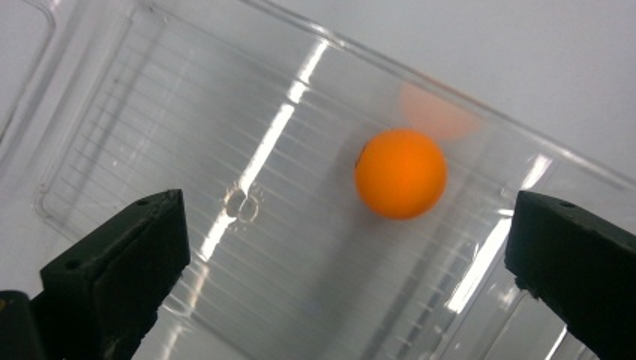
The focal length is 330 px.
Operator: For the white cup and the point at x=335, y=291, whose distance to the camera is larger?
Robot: Not in frame
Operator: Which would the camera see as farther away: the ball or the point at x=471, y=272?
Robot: The point at x=471, y=272
